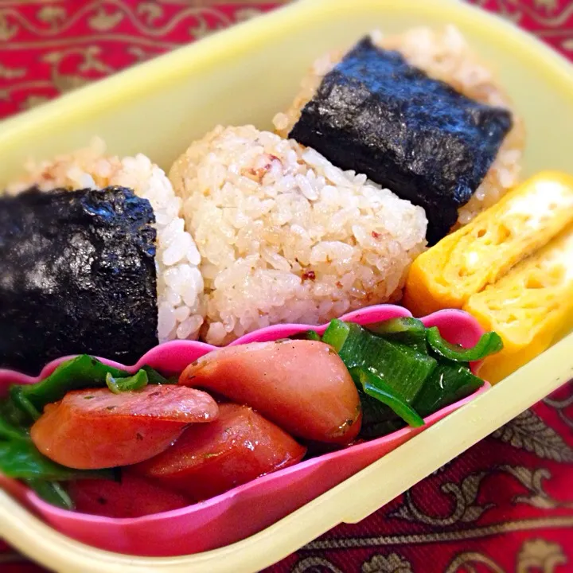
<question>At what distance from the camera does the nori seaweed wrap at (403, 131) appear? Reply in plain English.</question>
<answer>The camera sees the nori seaweed wrap at (403, 131) at a depth of 21.9 cm.</answer>
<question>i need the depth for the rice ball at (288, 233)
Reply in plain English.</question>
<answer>The rice ball at (288, 233) appears at a camera distance of 21.0 cm.</answer>
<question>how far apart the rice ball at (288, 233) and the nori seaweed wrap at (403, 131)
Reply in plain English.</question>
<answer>The segment joining the rice ball at (288, 233) and the nori seaweed wrap at (403, 131) has a length of 3.9 cm.</answer>
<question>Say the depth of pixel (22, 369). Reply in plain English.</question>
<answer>Pixel (22, 369) appears at a camera distance of 19.7 cm.</answer>
